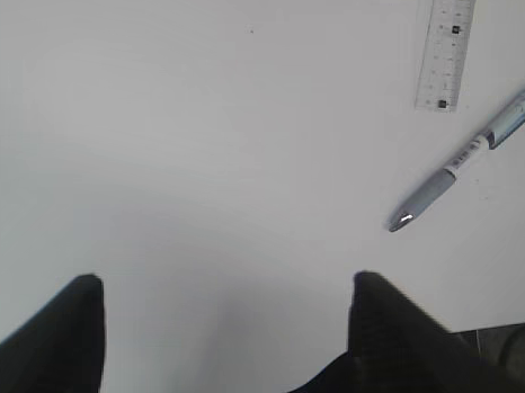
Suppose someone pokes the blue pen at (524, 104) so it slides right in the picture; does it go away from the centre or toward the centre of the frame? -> away from the centre
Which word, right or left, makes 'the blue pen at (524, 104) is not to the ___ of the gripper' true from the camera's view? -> left
